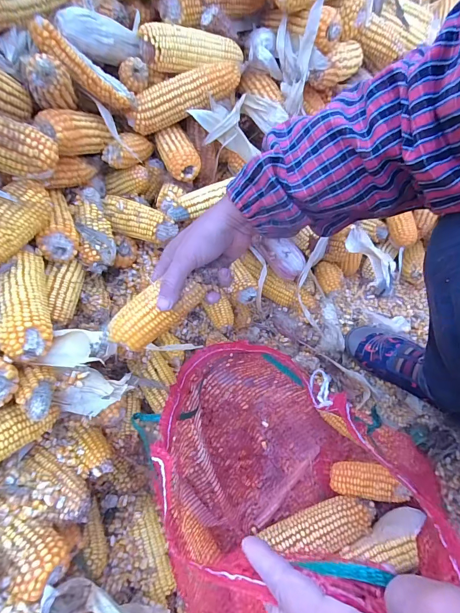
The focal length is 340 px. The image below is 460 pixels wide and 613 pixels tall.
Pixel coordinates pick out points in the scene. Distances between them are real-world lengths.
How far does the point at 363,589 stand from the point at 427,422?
451 millimetres

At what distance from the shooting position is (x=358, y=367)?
614mm

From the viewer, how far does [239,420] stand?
0.563m

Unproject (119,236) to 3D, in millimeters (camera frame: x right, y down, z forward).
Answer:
(-159, -102, 498)

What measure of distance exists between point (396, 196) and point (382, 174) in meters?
0.030

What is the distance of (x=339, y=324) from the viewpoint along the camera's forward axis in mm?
623

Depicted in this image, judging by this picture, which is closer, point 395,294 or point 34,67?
point 34,67

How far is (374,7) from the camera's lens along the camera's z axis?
1.699 ft

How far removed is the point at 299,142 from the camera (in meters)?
0.312

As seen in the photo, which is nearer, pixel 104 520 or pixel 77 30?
pixel 77 30

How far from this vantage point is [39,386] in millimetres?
350

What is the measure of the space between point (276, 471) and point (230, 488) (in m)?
0.076

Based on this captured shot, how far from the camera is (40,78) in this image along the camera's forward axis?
0.355 meters

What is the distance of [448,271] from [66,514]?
427 mm

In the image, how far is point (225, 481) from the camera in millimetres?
503

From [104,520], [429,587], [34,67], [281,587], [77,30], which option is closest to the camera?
[429,587]

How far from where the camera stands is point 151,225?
47.5 centimetres

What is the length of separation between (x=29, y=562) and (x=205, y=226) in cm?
34.4

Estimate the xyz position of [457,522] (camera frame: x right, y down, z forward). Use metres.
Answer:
(0.322, 0.305, 0.487)

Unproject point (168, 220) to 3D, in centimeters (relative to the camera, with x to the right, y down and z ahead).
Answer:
(-8.4, -11.8, 47.6)

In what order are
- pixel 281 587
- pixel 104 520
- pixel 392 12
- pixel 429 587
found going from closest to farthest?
1. pixel 429 587
2. pixel 281 587
3. pixel 104 520
4. pixel 392 12

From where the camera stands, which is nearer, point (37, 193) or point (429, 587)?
point (429, 587)

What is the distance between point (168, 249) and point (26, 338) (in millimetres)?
164
